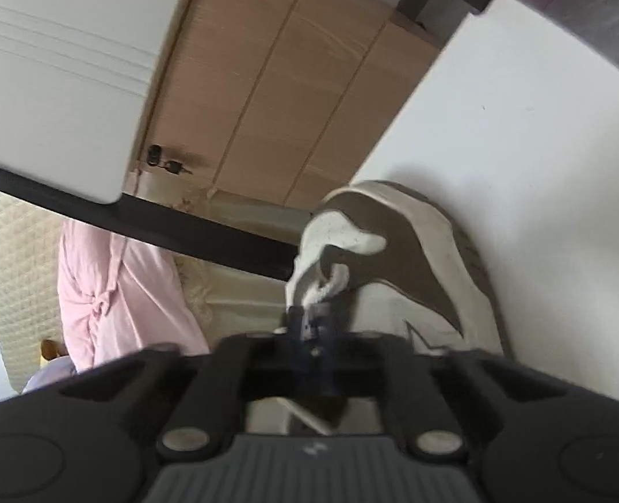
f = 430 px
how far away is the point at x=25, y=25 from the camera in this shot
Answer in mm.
231 mm
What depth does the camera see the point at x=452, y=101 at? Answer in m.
0.257 m
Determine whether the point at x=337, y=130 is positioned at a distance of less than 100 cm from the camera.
Yes
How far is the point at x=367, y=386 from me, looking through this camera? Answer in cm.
9.2 cm
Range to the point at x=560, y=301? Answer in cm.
16.8 cm
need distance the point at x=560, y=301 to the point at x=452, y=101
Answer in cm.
15.2 cm
